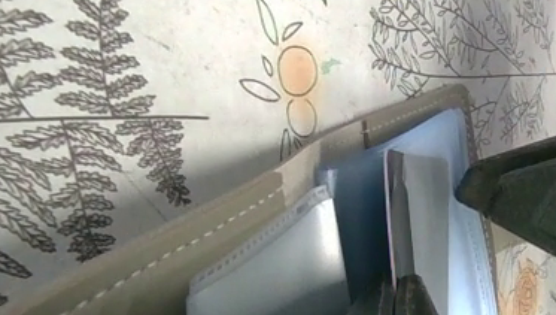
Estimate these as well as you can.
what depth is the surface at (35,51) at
Roughly 10.0 cm
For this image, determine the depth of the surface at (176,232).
Roughly 11.2 cm
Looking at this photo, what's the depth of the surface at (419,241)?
Roughly 15.4 cm
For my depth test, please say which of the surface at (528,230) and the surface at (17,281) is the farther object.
The surface at (528,230)
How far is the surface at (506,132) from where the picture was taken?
Roughly 22.8 cm
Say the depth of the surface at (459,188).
Roughly 17.7 cm
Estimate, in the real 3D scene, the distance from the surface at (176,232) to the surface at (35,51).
Roughly 3.4 cm
